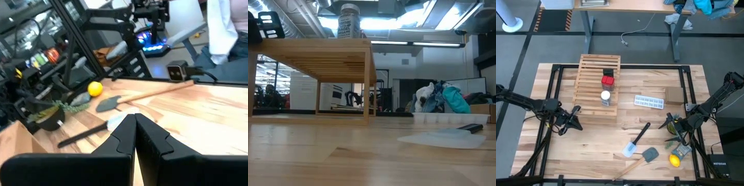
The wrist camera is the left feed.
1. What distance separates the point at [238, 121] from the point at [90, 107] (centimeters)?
Around 42.5 cm.
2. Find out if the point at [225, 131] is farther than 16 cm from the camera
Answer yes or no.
Yes.
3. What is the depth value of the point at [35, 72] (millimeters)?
Around 515 mm.
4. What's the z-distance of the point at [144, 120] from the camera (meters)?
Around 0.094 m.
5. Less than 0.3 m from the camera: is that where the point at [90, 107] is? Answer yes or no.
No.
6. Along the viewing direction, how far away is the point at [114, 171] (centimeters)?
Around 3.5 cm.
